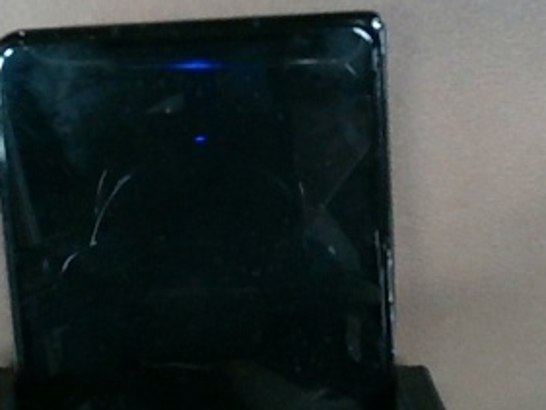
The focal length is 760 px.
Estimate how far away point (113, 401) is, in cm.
13.9
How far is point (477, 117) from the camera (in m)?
0.146
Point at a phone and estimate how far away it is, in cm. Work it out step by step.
Position in the image: (191, 170)
Opposite edges: (12, 300), (390, 287)
Apparent size = sqrt((390 - 12)^2 + (300 - 287)^2) = 378 px
True size: about 7.0 cm
Depth = focal length * true size / apparent size = 760 * 7.0 / 378 = 14.1 cm
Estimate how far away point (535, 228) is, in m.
0.149
